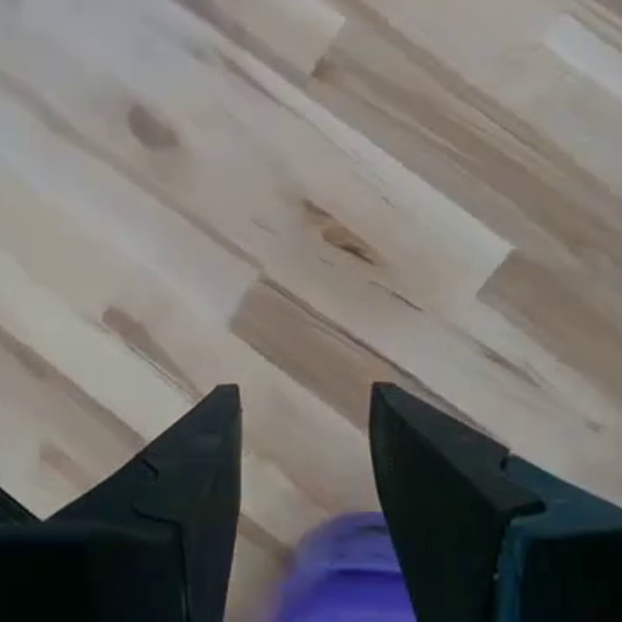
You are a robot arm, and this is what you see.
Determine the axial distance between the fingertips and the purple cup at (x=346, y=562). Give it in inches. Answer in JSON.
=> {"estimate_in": 4.4}
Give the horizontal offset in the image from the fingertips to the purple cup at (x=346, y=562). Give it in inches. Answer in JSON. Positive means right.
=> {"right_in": 1.2}
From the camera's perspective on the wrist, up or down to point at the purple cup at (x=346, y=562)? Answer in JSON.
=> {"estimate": "down"}
